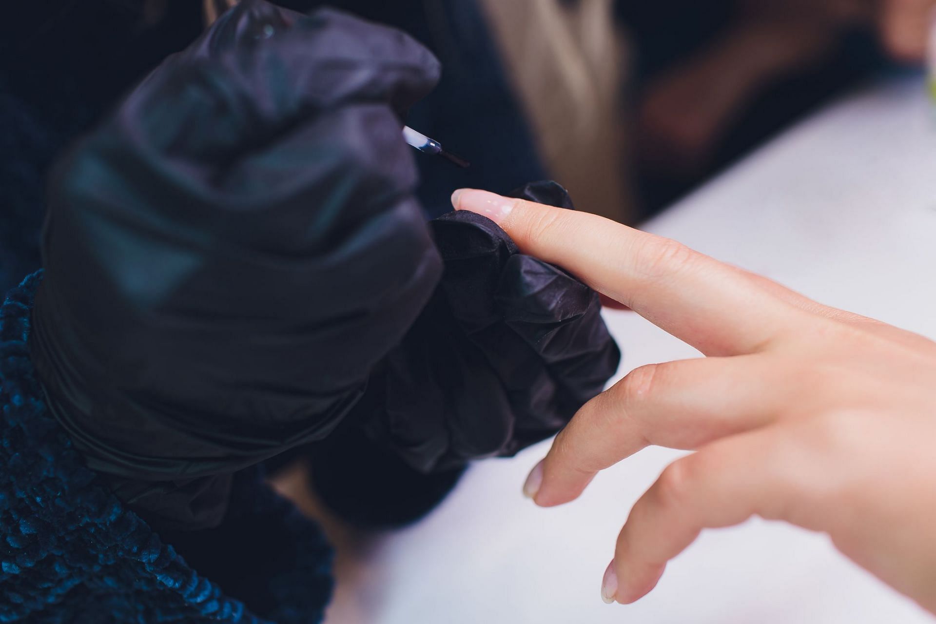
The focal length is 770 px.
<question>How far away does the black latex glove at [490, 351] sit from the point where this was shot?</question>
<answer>8.0 inches</answer>
